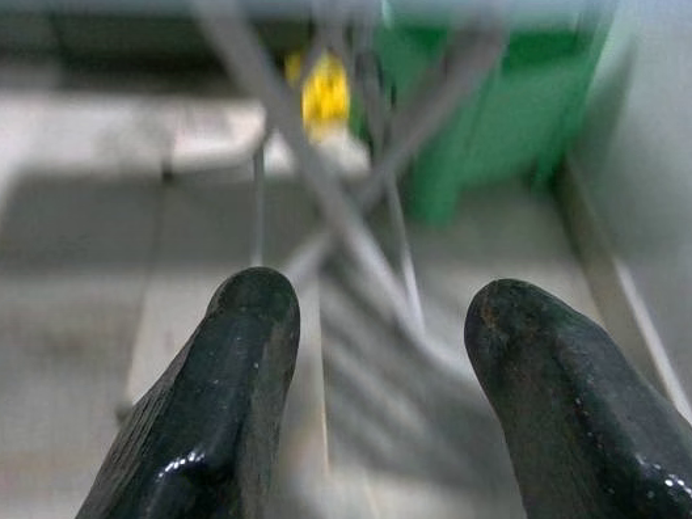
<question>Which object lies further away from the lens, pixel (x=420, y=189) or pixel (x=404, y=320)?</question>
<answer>That's pixel (x=420, y=189).</answer>
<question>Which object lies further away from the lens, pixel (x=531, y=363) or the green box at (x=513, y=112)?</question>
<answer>That's the green box at (x=513, y=112).</answer>
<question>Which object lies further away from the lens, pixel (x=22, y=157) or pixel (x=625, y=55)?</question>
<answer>That's pixel (x=22, y=157).</answer>
